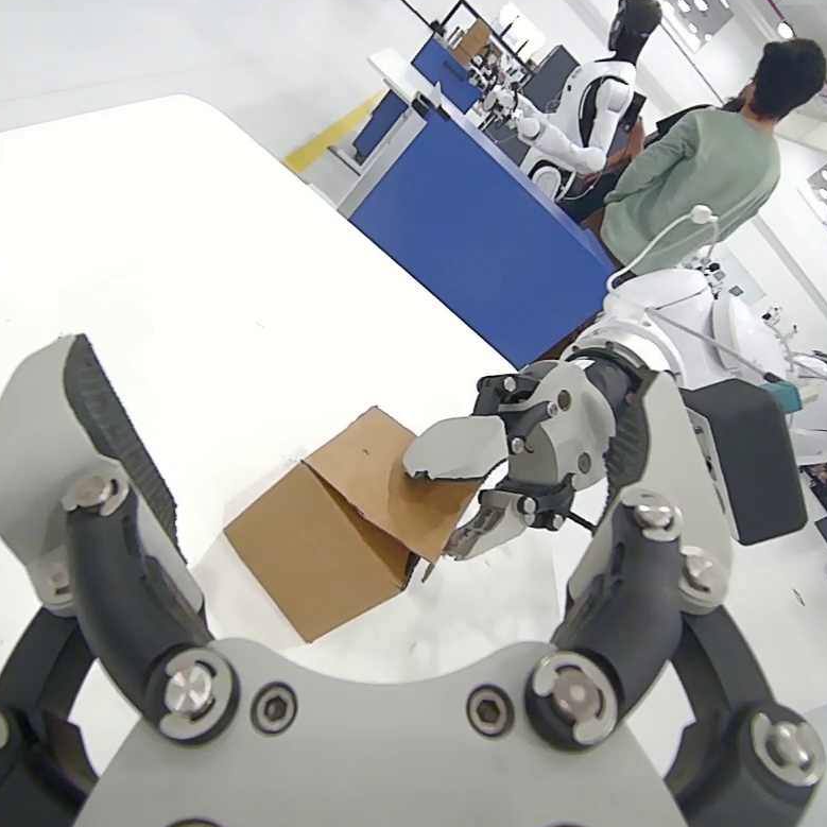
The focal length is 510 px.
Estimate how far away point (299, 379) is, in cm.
41.4
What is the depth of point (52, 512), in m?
0.082
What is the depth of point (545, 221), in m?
1.134
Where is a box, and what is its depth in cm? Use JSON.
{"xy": [334, 539], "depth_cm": 25.5}
